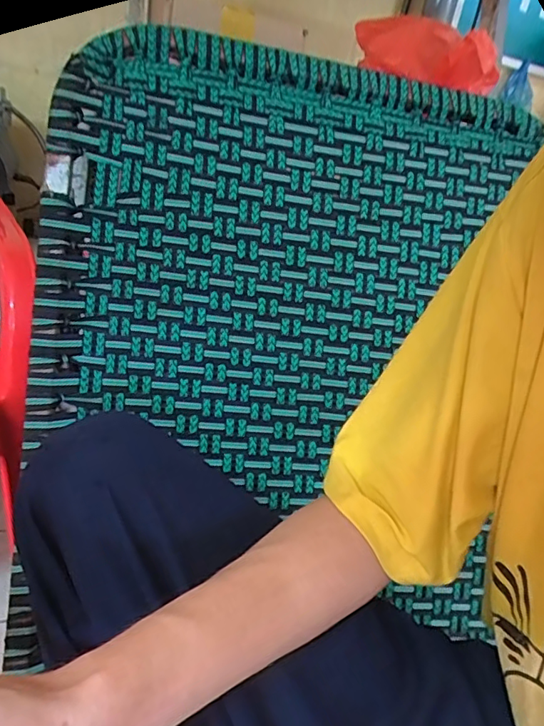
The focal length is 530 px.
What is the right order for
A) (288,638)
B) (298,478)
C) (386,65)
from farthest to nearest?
(386,65) → (298,478) → (288,638)

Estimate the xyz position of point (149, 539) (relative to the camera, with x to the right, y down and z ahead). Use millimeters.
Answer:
(-75, 107, 322)

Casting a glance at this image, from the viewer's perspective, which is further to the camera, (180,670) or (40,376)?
(40,376)

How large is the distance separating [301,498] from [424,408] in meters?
0.335

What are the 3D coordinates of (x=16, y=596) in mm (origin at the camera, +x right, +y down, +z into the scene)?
(-259, 236, 533)

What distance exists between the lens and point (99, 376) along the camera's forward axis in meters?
0.557

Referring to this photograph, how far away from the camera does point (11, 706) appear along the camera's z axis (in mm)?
170

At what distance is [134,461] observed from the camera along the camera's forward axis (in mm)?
335

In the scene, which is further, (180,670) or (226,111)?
(226,111)

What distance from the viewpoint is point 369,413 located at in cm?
37.1

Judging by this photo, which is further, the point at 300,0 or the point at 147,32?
the point at 300,0

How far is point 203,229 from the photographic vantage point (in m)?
0.577

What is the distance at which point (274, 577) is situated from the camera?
0.930 feet

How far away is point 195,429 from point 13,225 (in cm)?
39.9

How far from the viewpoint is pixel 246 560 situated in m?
0.288

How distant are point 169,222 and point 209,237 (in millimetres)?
46

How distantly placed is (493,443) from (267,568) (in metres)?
0.140

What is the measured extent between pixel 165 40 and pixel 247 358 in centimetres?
34.9

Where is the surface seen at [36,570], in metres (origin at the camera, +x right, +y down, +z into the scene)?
(-0.147, 0.130, 0.329)

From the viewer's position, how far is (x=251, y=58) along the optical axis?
1.911 ft

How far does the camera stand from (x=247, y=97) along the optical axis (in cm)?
58.7

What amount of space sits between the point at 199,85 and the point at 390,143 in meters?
0.233

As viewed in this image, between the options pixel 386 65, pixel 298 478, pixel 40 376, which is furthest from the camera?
pixel 386 65
